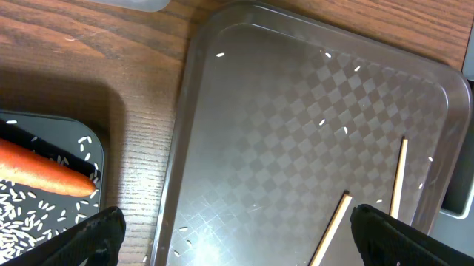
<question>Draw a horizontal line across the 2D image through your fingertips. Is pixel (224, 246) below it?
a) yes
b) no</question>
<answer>a)</answer>
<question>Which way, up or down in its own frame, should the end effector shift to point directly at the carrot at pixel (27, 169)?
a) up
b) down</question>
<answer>b)</answer>
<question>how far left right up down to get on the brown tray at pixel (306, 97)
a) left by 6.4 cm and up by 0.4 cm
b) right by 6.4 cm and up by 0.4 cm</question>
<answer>b)</answer>
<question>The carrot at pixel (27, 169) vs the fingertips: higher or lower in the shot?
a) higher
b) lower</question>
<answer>a)</answer>
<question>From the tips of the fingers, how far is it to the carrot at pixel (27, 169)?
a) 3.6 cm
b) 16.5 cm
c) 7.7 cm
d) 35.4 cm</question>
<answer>b)</answer>
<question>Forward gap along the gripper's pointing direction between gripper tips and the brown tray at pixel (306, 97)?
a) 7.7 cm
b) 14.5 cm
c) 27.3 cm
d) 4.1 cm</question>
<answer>b)</answer>
